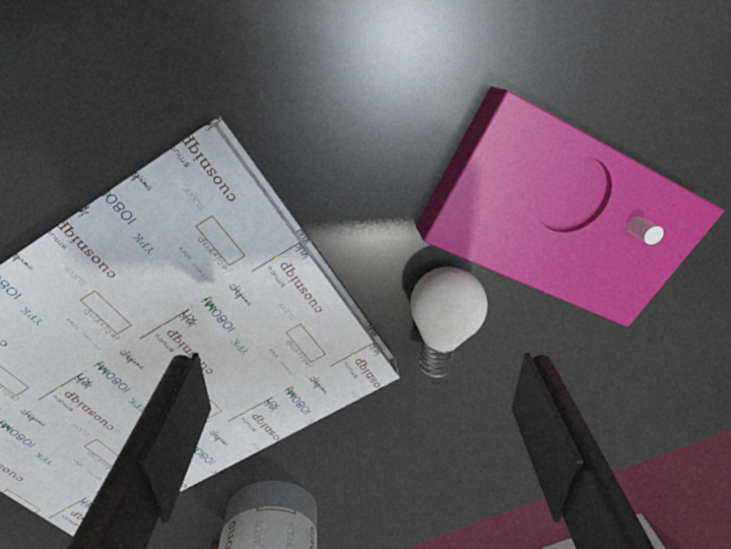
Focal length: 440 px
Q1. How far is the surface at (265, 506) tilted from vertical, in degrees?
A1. 1°

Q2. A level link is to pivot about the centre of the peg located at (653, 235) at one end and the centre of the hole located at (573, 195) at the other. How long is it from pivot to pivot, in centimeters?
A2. 2.9 centimetres

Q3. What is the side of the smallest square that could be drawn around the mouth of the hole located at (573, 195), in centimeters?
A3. 2.8 centimetres

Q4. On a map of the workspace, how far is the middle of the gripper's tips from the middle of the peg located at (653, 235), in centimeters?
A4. 10.9 centimetres

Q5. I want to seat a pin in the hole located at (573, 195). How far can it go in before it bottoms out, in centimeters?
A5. 0.3 centimetres

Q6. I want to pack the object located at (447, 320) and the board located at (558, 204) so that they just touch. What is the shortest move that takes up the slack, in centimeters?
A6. 0.5 centimetres

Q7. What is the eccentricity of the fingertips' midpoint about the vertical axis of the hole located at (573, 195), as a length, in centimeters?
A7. 8.7 centimetres

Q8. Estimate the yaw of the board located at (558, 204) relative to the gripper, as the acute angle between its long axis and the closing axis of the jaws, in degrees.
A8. 25°

